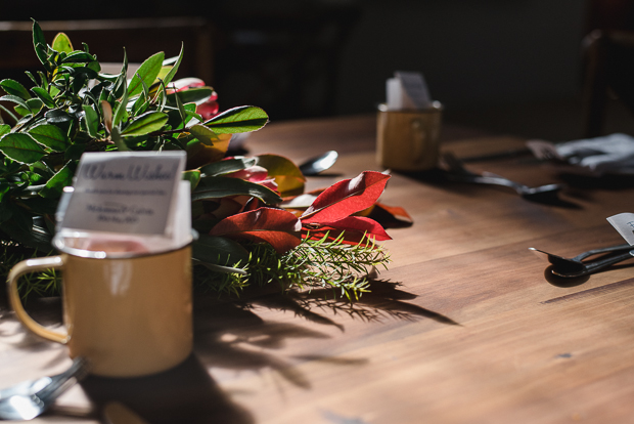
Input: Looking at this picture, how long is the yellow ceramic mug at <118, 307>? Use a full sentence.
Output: The true length of the yellow ceramic mug at <118, 307>, not its pixel size, is 11.8 cm.
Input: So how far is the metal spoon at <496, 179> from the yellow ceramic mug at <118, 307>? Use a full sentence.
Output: The vector from the metal spoon at <496, 179> to the yellow ceramic mug at <118, 307> has a length of 60.4 cm.
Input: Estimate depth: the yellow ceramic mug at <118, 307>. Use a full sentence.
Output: As far as I can tell, the yellow ceramic mug at <118, 307> is 55.2 cm from the camera.
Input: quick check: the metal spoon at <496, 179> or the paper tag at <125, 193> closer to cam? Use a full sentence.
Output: Looking at the metal spoon at <496, 179> and the paper tag at <125, 193>, what sits nearer the lens is the paper tag.
